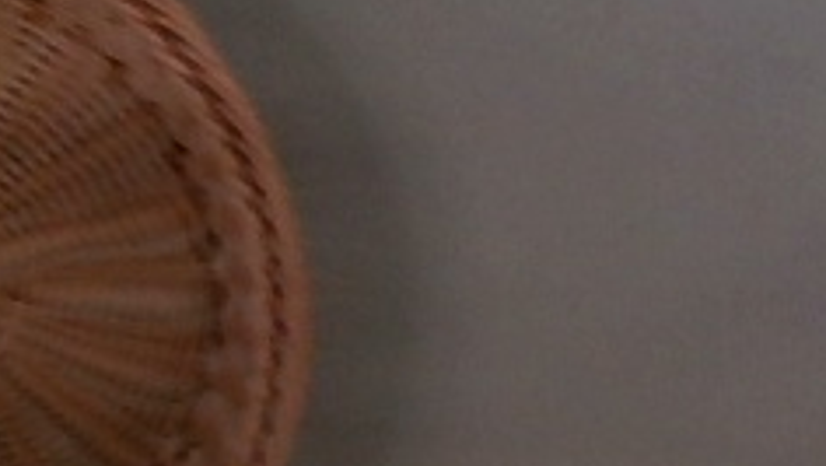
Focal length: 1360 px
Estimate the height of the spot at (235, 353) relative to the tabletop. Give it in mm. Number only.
28
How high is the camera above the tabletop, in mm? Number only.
490
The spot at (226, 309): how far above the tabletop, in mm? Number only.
21
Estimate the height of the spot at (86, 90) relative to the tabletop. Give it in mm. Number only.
17
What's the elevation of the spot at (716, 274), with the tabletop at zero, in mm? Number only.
0
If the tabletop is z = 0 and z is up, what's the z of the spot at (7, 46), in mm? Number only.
17
